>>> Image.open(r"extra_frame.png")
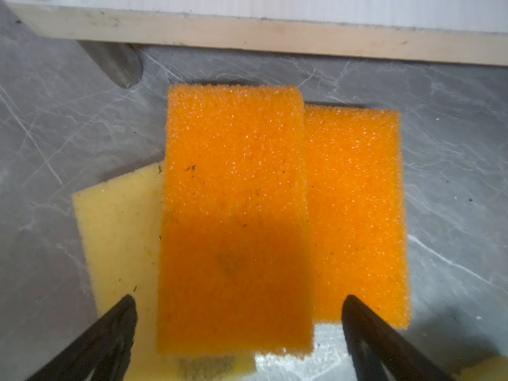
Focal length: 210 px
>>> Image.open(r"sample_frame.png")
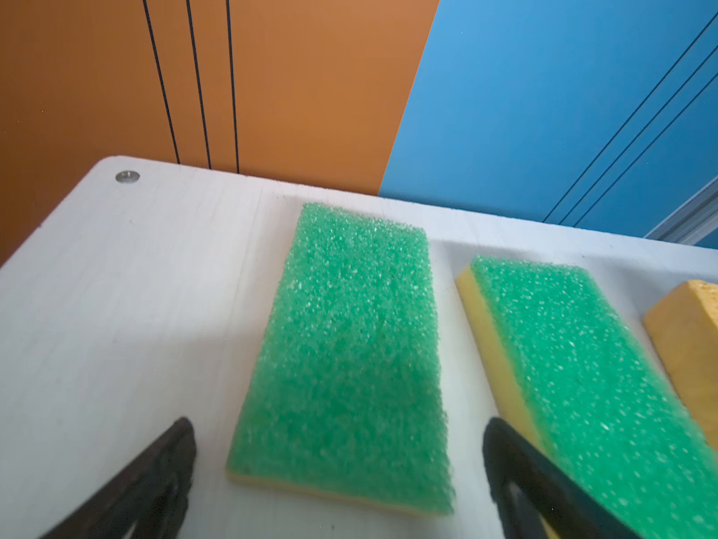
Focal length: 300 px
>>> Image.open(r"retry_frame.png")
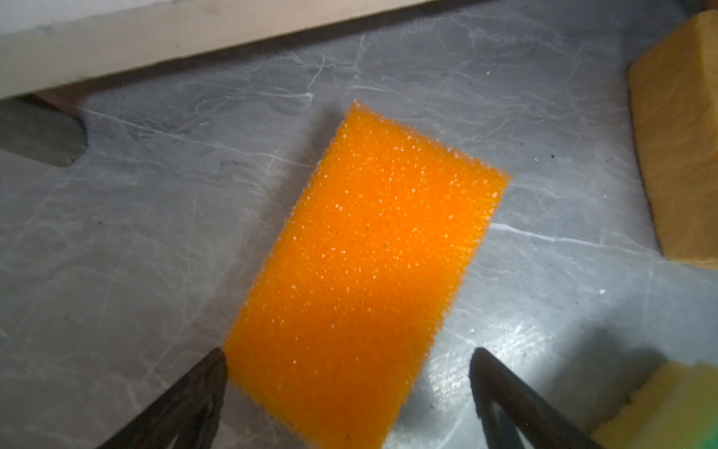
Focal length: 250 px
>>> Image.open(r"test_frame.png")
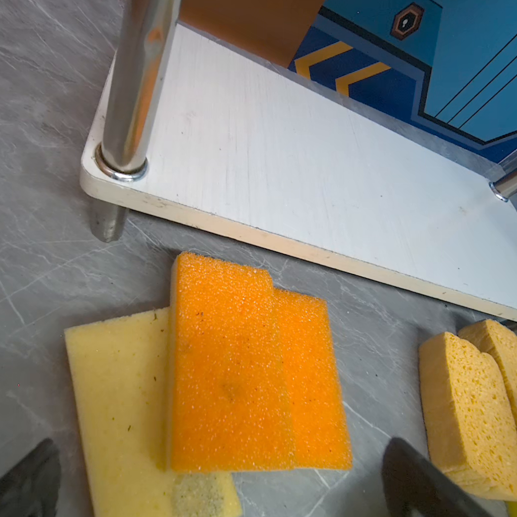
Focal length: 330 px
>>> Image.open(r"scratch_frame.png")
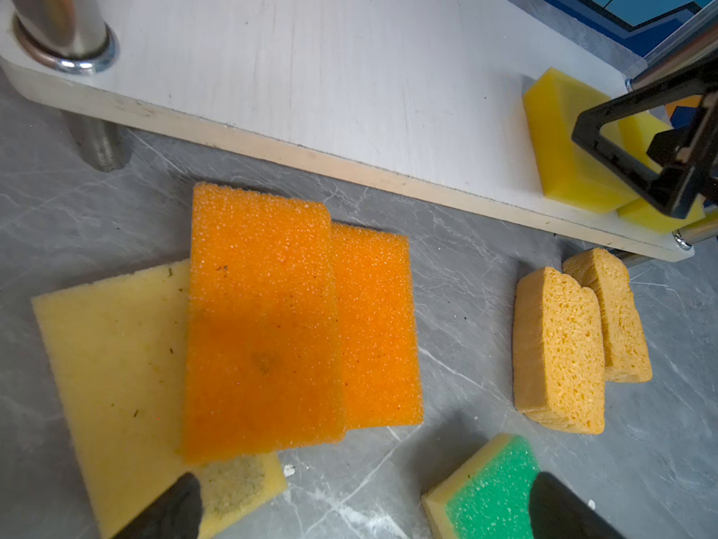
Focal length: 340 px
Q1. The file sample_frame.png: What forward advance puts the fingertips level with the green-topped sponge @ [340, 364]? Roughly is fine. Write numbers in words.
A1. Two centimetres

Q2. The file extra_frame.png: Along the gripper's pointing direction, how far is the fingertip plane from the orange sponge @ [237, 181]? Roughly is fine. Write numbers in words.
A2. Three centimetres

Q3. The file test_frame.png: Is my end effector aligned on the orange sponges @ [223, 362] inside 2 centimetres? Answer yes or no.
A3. No

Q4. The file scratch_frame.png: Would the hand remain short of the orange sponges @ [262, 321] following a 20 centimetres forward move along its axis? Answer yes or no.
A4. No

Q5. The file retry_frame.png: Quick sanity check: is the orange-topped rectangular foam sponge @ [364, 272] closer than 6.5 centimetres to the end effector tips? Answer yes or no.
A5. Yes

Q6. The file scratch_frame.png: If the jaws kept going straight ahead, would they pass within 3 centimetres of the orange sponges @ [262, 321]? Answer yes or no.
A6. No

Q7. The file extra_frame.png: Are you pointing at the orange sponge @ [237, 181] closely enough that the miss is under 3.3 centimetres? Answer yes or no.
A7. No

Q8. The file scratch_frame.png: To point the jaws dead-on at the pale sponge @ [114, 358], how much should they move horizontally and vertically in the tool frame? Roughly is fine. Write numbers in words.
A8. Eleven centimetres left, then zero centimetres up

